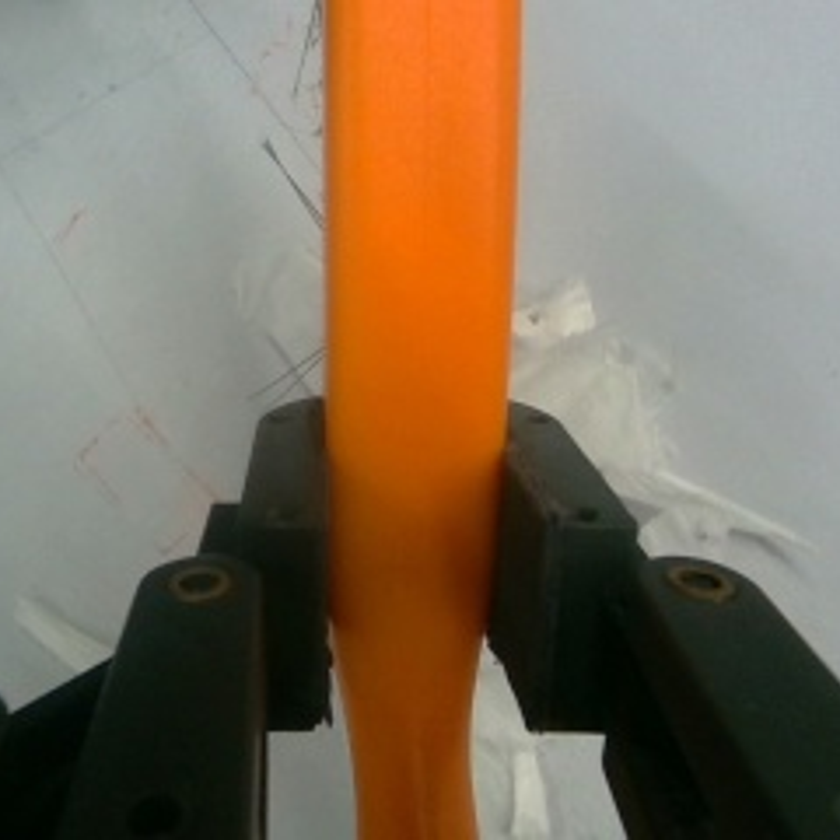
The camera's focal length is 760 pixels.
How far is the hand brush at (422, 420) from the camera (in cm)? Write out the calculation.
Actual span ≈ 2.1 cm
Edges: (327, 420), (505, 420)
Apparent span = 505 - 327 = 178 px
Depth = focal length * actual span / apparent span = 760 * 2.1 / 178 = 9.0 cm
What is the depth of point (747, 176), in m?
0.239
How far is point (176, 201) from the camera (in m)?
0.259
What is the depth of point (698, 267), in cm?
23.3
